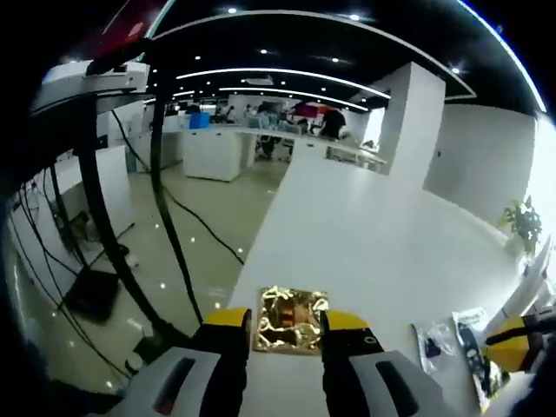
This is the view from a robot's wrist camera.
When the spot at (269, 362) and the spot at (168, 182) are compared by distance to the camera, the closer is the spot at (269, 362).
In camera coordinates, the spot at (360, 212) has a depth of 0.4m.
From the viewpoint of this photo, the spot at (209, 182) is 2.4m away.
